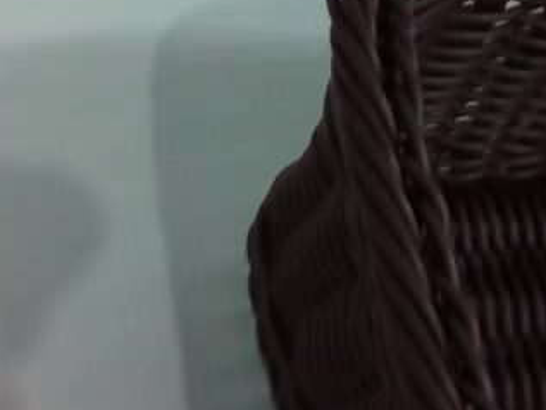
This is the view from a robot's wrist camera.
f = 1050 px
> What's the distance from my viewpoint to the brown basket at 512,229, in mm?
367 millimeters
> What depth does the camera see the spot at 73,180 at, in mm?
341 millimeters
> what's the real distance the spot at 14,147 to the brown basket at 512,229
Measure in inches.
6.7 inches
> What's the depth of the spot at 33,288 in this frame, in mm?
324 millimeters
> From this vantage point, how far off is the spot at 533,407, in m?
0.345 meters
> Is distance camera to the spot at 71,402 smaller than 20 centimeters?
no
